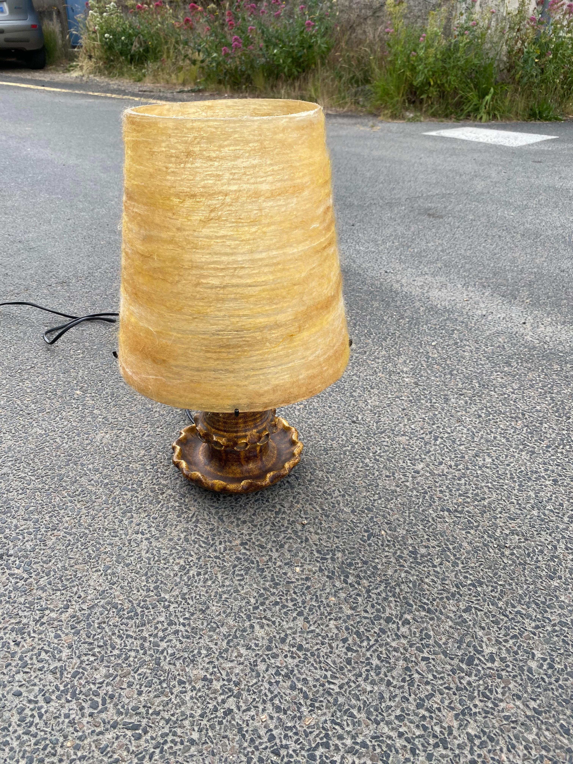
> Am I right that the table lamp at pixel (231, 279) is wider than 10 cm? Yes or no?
Yes
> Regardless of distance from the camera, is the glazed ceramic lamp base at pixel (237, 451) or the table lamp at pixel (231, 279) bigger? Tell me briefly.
the table lamp
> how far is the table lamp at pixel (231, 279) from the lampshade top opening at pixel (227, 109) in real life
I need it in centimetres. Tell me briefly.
Close to 27.1 cm.
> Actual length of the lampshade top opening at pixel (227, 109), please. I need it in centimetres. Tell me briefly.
Best guess, 26.1 cm.
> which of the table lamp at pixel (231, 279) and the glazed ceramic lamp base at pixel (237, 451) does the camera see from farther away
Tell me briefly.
The glazed ceramic lamp base.
